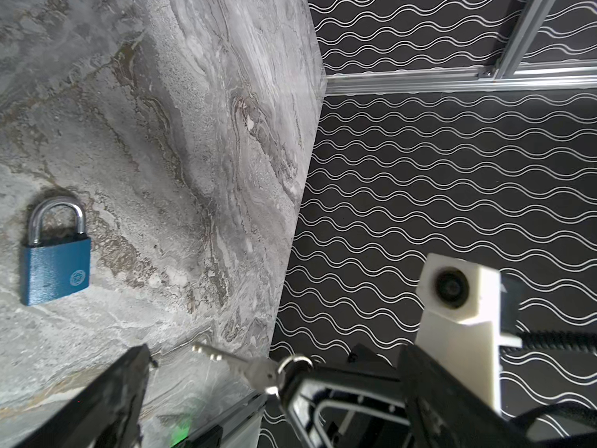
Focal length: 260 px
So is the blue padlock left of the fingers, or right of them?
Left!
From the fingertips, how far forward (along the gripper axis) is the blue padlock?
Roughly 78 millimeters.
